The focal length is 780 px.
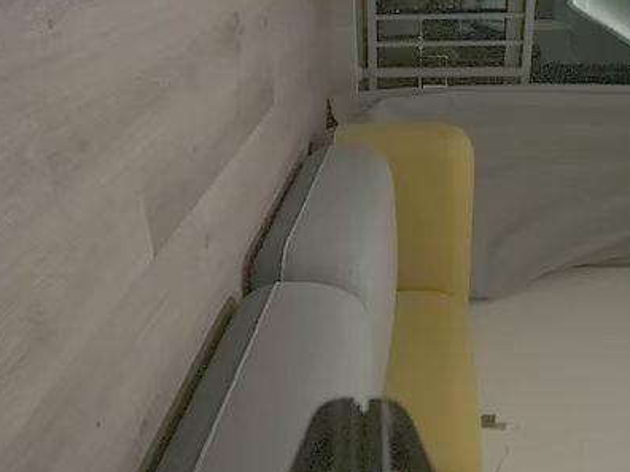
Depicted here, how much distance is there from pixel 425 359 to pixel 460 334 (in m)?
0.291

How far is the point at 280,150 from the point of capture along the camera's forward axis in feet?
8.381

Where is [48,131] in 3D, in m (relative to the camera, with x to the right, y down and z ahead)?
(-0.341, -0.132, 1.049)

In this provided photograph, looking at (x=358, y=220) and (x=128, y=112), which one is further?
(x=358, y=220)

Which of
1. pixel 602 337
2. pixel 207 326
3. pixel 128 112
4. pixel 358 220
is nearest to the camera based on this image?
pixel 128 112

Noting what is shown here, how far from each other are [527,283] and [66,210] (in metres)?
3.181

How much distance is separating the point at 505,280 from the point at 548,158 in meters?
0.639

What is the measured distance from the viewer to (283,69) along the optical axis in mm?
2637

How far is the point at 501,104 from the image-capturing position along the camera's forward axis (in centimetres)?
373.6

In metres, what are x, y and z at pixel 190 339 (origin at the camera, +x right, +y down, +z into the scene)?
(-0.256, 0.213, 1.606)

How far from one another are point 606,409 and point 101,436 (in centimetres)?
230.7

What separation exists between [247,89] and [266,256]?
1.471 feet

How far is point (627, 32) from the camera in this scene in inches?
154.71

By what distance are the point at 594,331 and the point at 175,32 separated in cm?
261.7

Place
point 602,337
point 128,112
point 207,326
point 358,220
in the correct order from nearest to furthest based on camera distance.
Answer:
point 128,112 < point 207,326 < point 358,220 < point 602,337

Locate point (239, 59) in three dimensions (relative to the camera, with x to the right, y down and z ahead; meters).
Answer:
(-0.190, -0.447, 2.069)

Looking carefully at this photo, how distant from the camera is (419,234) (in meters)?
3.108

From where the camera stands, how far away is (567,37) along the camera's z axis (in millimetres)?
3958

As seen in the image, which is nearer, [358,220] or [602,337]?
[358,220]

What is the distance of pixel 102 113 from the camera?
3.983 ft

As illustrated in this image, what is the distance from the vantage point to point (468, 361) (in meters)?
2.725

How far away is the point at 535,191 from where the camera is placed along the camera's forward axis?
381.0cm

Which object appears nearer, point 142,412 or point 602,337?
point 142,412
